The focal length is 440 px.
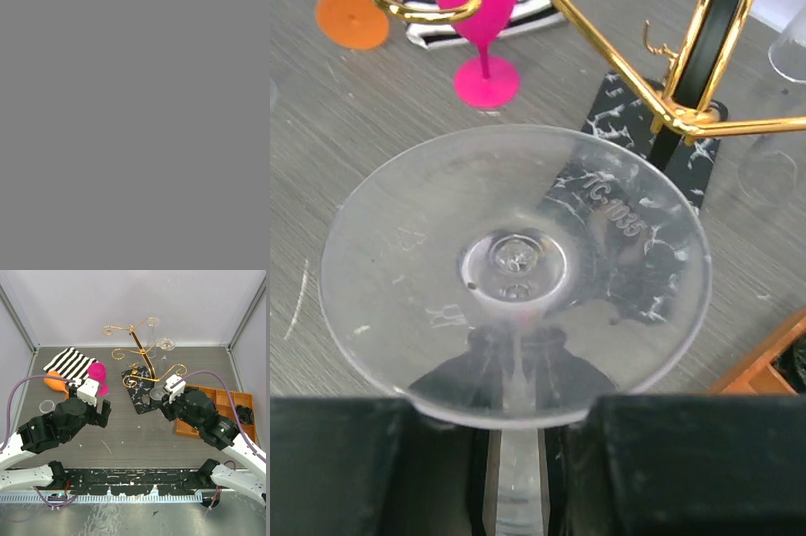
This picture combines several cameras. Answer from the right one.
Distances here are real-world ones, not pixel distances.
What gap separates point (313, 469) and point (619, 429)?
0.024m

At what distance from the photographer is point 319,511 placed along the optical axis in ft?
0.094

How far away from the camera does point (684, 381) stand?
39.4 cm

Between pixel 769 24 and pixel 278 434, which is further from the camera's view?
pixel 769 24

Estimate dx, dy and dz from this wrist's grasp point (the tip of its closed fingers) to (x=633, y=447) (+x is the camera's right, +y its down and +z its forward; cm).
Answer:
(1.4, -0.6, -11.6)

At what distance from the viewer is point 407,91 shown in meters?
0.491

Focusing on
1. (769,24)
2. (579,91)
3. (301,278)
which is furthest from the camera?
(769,24)

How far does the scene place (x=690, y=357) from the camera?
1.318 ft

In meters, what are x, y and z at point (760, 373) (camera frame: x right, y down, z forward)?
(0.181, 0.086, 0.359)

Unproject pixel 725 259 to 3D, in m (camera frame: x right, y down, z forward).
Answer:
(0.184, -0.008, 0.436)

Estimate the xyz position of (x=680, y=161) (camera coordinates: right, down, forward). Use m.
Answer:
(0.145, -0.109, 0.451)

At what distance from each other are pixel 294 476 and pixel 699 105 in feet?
0.623

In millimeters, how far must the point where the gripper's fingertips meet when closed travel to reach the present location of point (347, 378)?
296

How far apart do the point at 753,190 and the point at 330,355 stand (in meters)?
0.447

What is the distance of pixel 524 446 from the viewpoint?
35.7 centimetres

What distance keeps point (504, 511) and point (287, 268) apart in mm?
298

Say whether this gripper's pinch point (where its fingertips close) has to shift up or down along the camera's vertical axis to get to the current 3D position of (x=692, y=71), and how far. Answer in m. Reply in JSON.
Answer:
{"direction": "up", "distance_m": 0.098}

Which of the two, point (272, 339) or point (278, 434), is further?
point (272, 339)

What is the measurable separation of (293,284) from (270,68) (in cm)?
27.3

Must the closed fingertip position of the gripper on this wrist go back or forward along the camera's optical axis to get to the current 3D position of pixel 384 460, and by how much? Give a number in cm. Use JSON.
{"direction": "back", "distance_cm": 11.3}

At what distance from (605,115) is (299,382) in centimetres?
39.6

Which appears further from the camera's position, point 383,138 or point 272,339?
point 383,138

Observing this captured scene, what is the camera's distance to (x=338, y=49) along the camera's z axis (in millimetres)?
510

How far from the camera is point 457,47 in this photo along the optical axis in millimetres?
516

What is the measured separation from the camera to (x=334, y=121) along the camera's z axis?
1.557 feet

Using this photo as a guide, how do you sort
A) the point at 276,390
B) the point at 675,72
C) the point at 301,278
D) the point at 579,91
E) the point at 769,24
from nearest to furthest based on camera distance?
the point at 675,72 → the point at 276,390 → the point at 301,278 → the point at 579,91 → the point at 769,24

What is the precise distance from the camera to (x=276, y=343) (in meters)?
0.390
